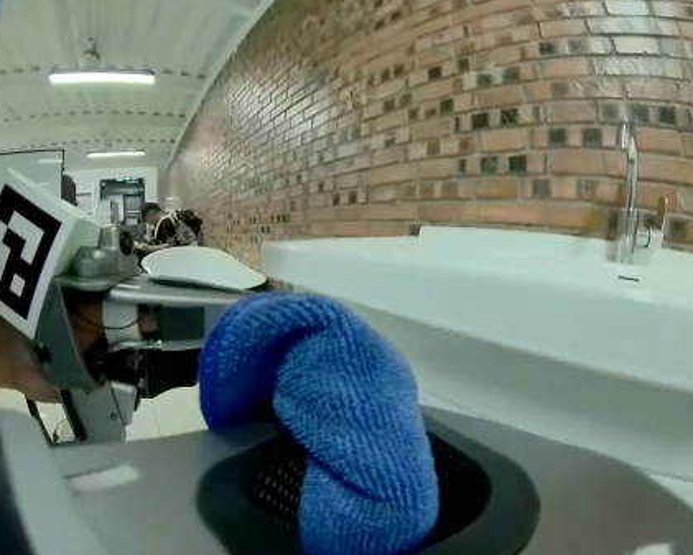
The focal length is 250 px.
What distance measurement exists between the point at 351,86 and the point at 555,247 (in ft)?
2.972

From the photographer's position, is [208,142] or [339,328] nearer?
[339,328]

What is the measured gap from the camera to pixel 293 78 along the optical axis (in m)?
1.110

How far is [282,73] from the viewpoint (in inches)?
46.61

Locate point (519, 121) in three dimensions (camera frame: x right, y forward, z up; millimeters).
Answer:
(411, 465, 388)

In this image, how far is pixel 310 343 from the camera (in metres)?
0.064

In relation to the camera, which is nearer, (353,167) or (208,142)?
(353,167)

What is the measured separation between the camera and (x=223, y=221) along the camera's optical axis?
215.7cm

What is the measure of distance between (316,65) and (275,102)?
39.4cm

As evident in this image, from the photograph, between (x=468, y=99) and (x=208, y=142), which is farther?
(x=208, y=142)

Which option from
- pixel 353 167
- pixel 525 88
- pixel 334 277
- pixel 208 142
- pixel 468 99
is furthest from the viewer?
pixel 208 142

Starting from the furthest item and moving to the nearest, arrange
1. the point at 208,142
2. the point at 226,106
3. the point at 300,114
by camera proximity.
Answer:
the point at 208,142 → the point at 226,106 → the point at 300,114

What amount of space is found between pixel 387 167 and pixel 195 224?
2831 mm

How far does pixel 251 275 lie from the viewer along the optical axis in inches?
64.58

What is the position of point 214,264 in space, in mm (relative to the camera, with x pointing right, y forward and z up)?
(-1001, 1798, 102)

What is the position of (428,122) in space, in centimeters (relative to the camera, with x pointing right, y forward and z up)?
(23.4, 64.3, 46.1)

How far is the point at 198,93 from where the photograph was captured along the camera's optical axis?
112.48 inches

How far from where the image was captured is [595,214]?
0.382m

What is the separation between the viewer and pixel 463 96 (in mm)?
552

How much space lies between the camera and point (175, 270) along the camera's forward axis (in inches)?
60.81

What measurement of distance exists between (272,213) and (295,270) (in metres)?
1.221

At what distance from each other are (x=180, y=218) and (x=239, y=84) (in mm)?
1570

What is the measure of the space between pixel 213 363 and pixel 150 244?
3138mm
